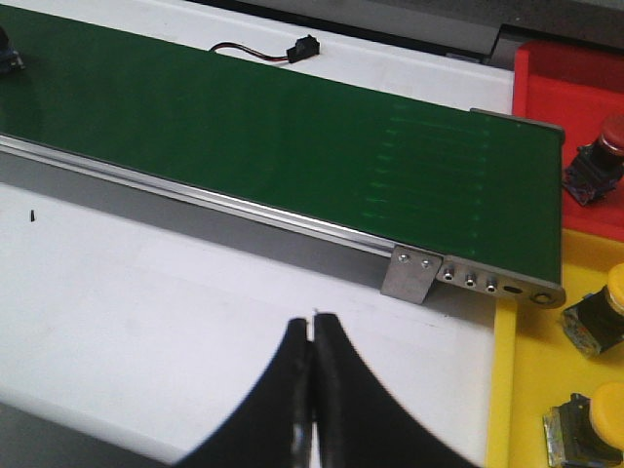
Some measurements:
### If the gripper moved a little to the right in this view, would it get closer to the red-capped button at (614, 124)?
yes

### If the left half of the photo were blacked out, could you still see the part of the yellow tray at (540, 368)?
yes

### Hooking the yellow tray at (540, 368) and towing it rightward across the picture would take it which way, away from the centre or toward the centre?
away from the centre

